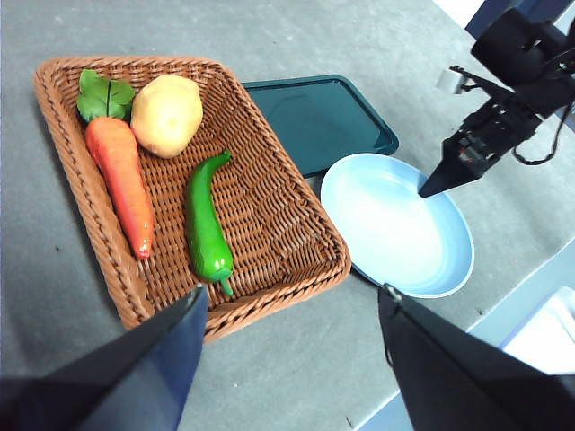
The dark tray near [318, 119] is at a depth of 0.559 meters.
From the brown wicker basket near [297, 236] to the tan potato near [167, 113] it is 0.163 meters.
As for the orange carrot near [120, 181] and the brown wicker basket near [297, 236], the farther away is the brown wicker basket.
